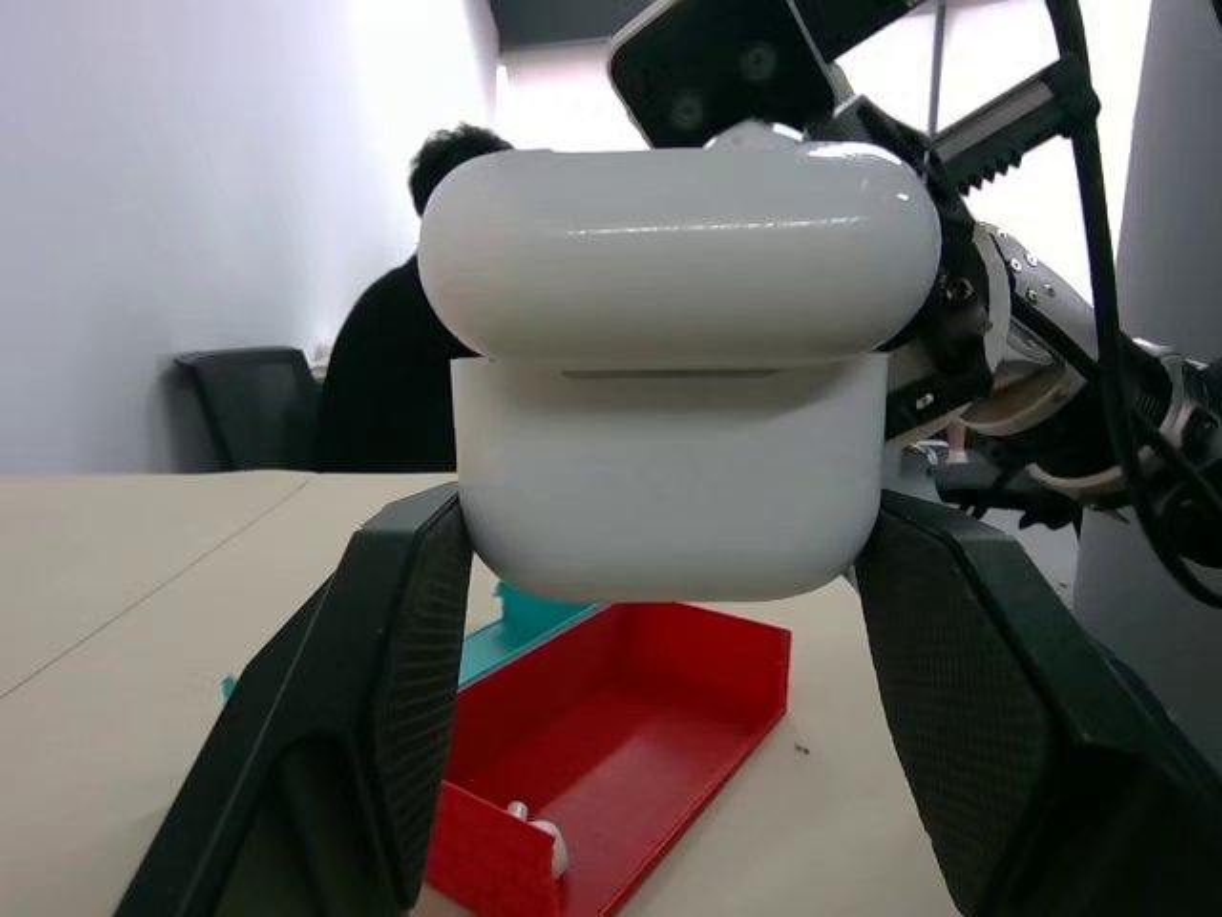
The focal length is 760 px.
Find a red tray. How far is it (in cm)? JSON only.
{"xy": [617, 726], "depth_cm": 31.5}
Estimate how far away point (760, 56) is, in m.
0.162
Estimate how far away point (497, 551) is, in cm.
9.1
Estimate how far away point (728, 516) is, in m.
0.086
